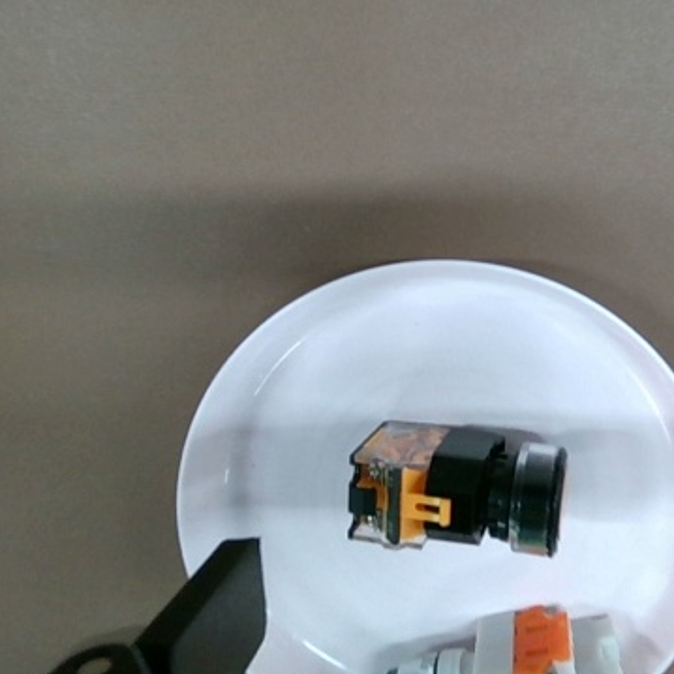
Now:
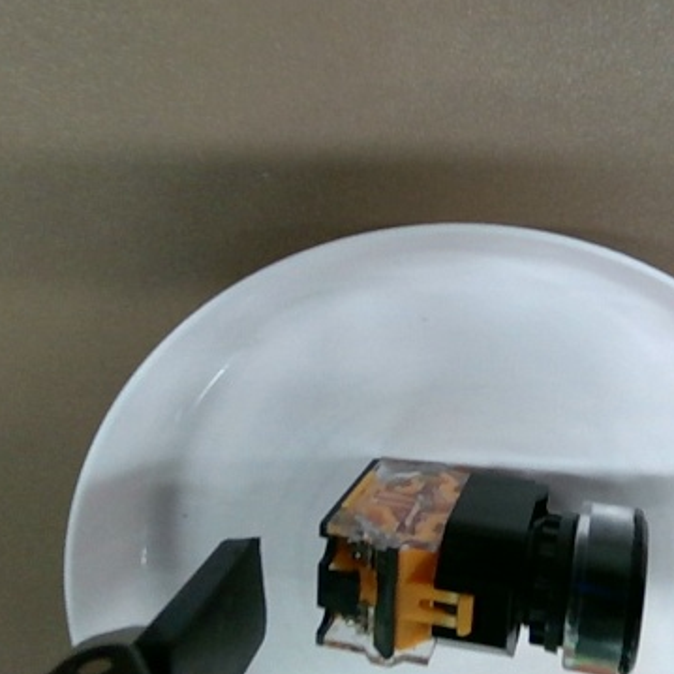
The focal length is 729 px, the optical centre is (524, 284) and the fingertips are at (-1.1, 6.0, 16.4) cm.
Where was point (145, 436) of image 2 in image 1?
[228, 408]
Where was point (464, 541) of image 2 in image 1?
[444, 465]
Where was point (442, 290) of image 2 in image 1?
[430, 304]
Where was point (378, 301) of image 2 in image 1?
[386, 312]
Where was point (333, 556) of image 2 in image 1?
[358, 478]
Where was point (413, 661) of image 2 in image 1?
[413, 547]
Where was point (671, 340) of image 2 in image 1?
[586, 335]
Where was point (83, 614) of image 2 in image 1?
[188, 531]
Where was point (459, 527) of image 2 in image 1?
[441, 457]
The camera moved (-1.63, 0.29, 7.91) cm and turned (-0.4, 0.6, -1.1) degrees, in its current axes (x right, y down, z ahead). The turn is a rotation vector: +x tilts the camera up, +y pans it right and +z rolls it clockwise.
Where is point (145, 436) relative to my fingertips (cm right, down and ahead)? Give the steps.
Match in image 1: (228, 408)
Lens distortion: small
Corrected for the turn = (228, 408) rotated by (0.4, -0.6, 1.1) degrees = (217, 398)
Shift in x = 217 - 145 = 72 px
Pixels from centre = 217 - 524 = -307 px
Depth = (focal length * move right - pixels from centre * move ahead) / shift = (729 * (-1.63) - (-307) * 7.91) / 72 = (-1188.27 - (-2428.37)) / 72 = 1240.1 / 72 = 17.2 cm
Right of the camera = (x - centre x) * depth / focal length = (145 - 524) * 17.2 / 729 = -8.9 cm
Down from the camera = (y - centre y) * depth / focal length = (436 - 284) * 17.2 / 729 = 3.6 cm
From the fingertips = (right, down, depth) - fingertips = (-8.9, 3.6, 17.2) - (-1.1, 6.0, 16.4) = (-7.8, -2.4, 0.8) cm
Between the fingers? no
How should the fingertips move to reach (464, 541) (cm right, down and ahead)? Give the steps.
Match in image 1: (444, 465)
Lens distortion: small
Corrected for the turn = (444, 465) rotated by (0.4, -0.6, 1.1) degrees = (433, 458)
Shift in y = 458 - 541 = -83 px
Pixels from centre = 458 - 284 = 174 px
Depth = (focal length * move down - pixels from centre * move ahead) / shift = (729 * 0.29 - 174 * 7.91) / (-83) = (211.41 - 1376.34) / (-83) = -1164.93 / (-83) = 14.0 cm
Right of the camera = (x - centre x) * depth / focal length = (464 - 524) * 14.0 / 729 = -1.2 cm
Down from the camera = (y - centre y) * depth / focal length = (541 - 284) * 14.0 / 729 = 4.9 cm
From the fingertips = (right, down, depth) - fingertips = (-1.2, 4.9, 14.0) - (-1.1, 6.0, 16.4) = (-0.1, -1.1, -2.4) cm
Between the fingers? maybe
